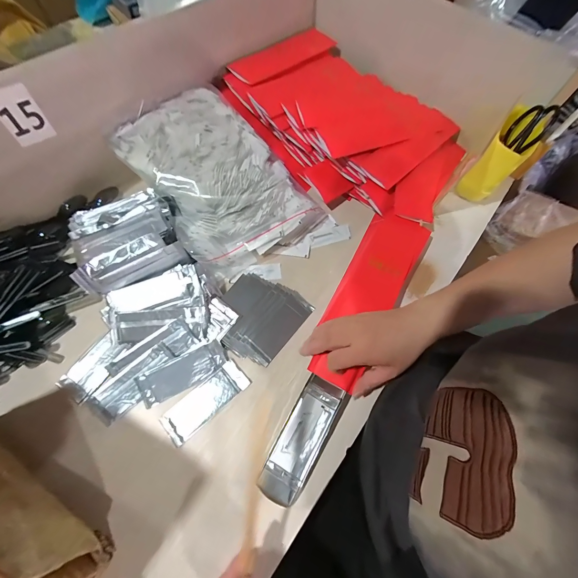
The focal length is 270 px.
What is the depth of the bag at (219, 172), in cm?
48.7
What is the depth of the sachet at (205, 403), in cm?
38.5
